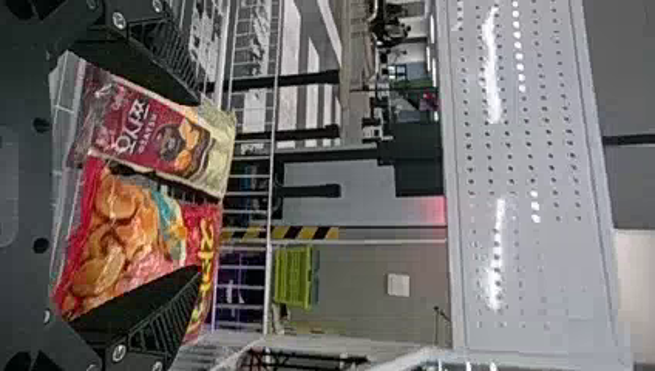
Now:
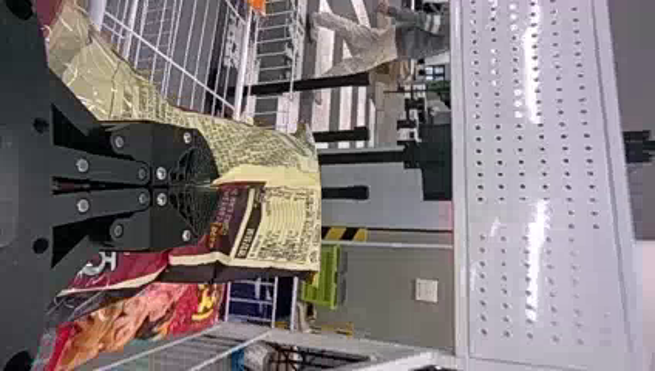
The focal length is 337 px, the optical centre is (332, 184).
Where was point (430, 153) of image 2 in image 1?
[401, 151]
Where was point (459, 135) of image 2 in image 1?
[449, 130]
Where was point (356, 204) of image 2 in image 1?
[328, 203]
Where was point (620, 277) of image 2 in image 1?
[602, 265]
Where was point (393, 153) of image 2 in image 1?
[365, 151]
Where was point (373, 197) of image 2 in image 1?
[345, 194]
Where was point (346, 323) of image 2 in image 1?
[320, 322]
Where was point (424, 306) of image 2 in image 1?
[396, 301]
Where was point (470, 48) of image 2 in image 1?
[457, 46]
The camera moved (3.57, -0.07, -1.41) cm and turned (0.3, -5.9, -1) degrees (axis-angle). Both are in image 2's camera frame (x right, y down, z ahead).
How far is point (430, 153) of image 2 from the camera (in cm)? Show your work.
In image 1: (401, 151)
Lens distortion: small
Without the rotation = (401, 151) rotated by (-0.3, 5.9, 1) degrees = (439, 153)
Disparity in x = 439 - 430 = 9 px, too small to triangulate
Estimated depth ≈ 136.0 cm
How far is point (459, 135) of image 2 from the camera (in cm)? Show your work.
In image 1: (449, 130)
Lens distortion: small
Without the rotation = (449, 130) rotated by (-0.3, 5.9, 1) degrees = (490, 132)
Disparity in x = 490 - 459 = 31 px
Pixels from centre = 490 - 332 = 158 px
Depth = (focal length · move right - pixels from centre · move ahead) / disparity = (337 · 3.57 - 158 · (-1.41)) / 31 = (1203.09 - (-222.78)) / 31 = 1425.87 / 31 = 46.0 cm
